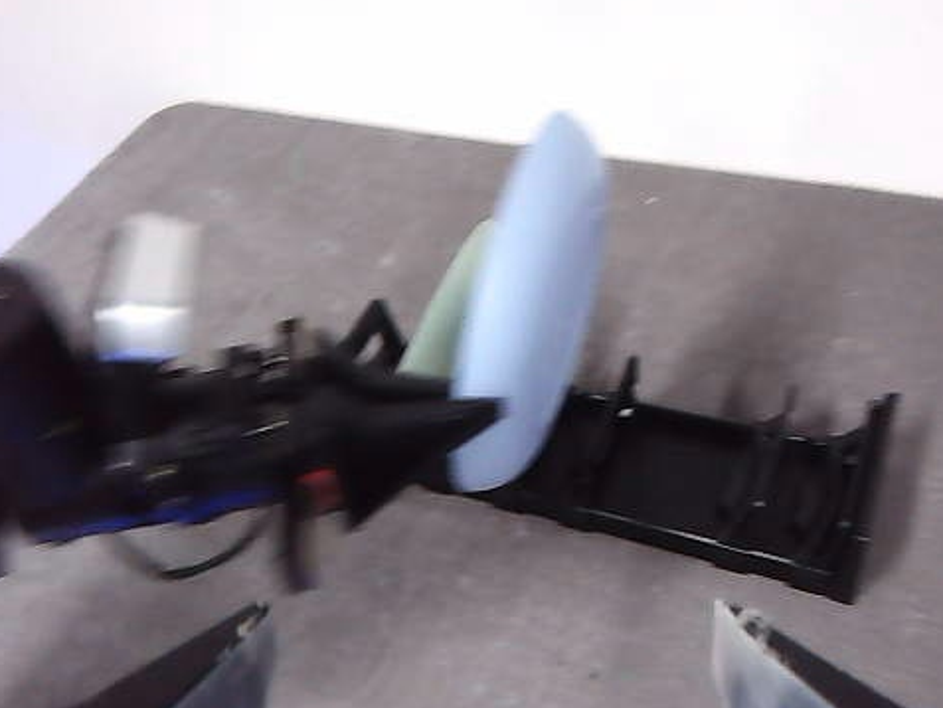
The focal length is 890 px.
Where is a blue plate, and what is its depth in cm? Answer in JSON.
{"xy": [532, 303], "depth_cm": 42.5}
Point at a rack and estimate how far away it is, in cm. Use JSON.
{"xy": [732, 481], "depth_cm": 63.6}
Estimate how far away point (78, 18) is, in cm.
109.5
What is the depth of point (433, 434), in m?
0.426
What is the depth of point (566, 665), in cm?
58.6
